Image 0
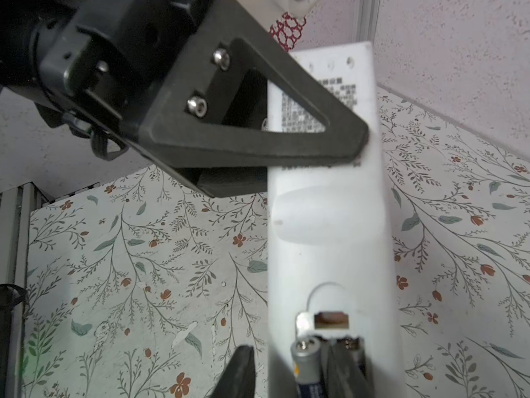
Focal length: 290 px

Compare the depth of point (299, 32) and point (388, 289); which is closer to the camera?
point (388, 289)
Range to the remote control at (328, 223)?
10.5cm
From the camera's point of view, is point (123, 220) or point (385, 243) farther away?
point (123, 220)
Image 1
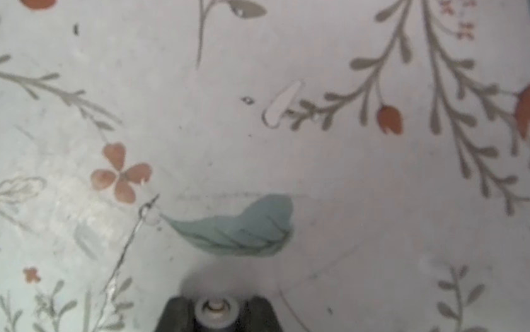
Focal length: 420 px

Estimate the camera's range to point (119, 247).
9.7cm
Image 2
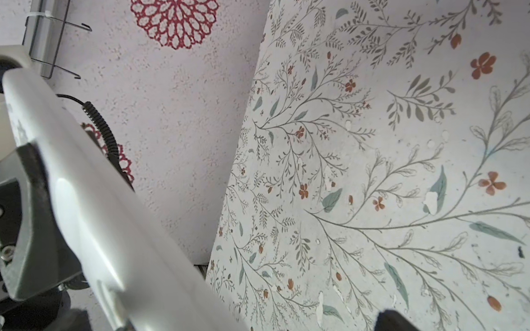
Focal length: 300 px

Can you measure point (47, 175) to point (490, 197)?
25.1cm
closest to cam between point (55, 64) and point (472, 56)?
point (472, 56)
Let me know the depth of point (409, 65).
28.1cm
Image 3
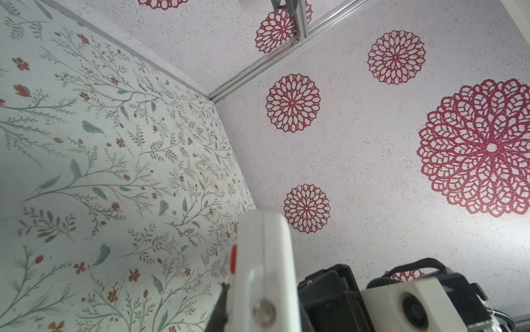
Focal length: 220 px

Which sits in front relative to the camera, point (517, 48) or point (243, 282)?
point (243, 282)
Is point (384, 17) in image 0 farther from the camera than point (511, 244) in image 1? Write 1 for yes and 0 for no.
1
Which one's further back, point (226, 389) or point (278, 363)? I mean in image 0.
point (278, 363)
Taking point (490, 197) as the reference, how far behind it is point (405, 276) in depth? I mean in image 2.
3.9cm
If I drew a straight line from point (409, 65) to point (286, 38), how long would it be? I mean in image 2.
25.2cm
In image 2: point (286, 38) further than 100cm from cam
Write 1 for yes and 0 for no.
0
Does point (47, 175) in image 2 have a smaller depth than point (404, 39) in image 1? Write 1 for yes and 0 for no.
0
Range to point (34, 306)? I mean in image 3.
19.7cm
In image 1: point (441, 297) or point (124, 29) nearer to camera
point (124, 29)
